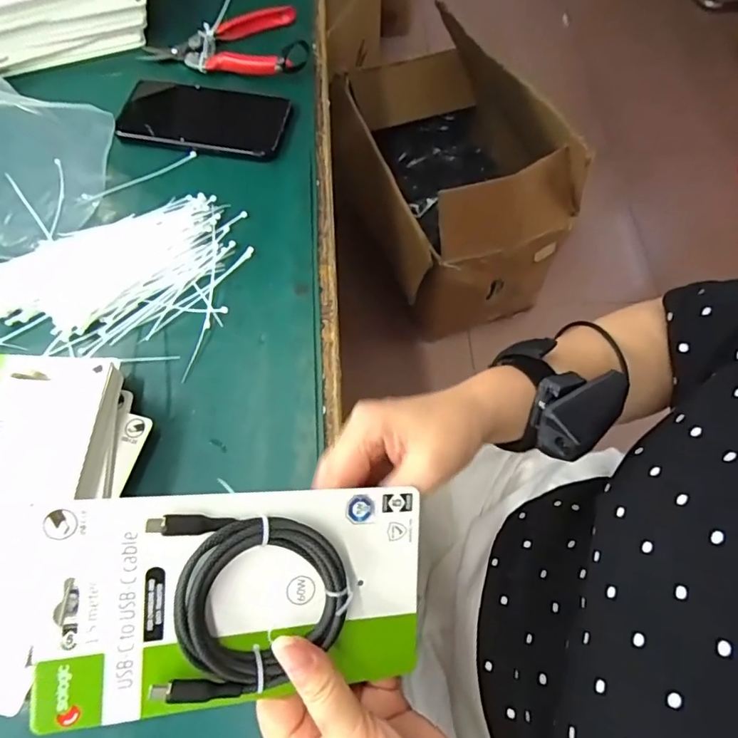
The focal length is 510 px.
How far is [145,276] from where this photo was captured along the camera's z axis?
1.357ft

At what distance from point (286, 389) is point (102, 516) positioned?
0.162m

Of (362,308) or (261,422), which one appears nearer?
(261,422)

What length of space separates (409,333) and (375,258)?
0.203 m

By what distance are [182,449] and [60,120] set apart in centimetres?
35.3

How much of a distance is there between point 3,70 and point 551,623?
695 mm

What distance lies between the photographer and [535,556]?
38.4cm

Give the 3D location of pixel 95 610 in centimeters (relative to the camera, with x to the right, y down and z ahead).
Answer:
(-12.3, 10.9, 23.0)

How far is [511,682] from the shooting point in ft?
1.157

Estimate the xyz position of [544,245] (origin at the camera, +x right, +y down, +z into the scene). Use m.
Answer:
(0.348, -0.245, 1.013)

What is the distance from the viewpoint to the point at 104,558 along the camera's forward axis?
0.231 meters

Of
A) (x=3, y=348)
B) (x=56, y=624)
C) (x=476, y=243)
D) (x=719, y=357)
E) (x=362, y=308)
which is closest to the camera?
(x=56, y=624)

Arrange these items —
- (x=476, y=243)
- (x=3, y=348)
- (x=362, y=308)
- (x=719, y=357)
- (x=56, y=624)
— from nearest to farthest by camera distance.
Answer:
(x=56, y=624)
(x=719, y=357)
(x=3, y=348)
(x=476, y=243)
(x=362, y=308)

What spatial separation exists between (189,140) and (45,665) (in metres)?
0.418

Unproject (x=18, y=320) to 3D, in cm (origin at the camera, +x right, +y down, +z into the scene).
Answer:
(-27.8, -3.9, 40.4)

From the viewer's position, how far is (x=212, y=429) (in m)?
0.367

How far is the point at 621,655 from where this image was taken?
0.244m

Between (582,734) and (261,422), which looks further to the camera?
(261,422)

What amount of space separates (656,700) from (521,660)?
13.9 centimetres

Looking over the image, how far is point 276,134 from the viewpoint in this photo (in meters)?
0.471

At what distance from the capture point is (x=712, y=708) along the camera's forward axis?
0.199m

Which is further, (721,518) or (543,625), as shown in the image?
(543,625)

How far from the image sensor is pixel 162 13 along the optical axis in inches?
22.35
